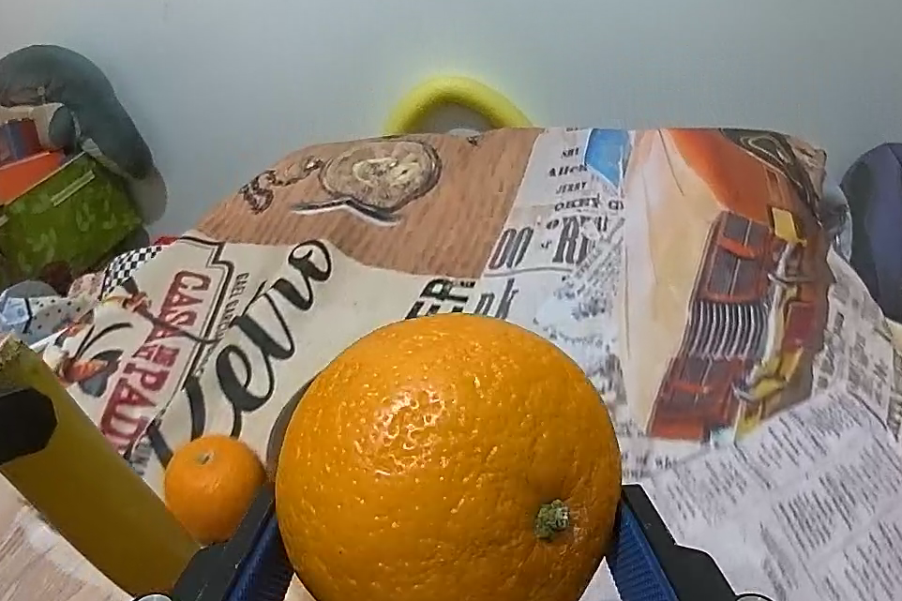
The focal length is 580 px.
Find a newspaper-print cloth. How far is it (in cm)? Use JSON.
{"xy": [785, 441], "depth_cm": 28.6}
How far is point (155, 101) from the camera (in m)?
1.343
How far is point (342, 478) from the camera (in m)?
0.085
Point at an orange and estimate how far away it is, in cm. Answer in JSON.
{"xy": [452, 461], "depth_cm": 8.2}
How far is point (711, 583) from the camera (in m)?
0.077
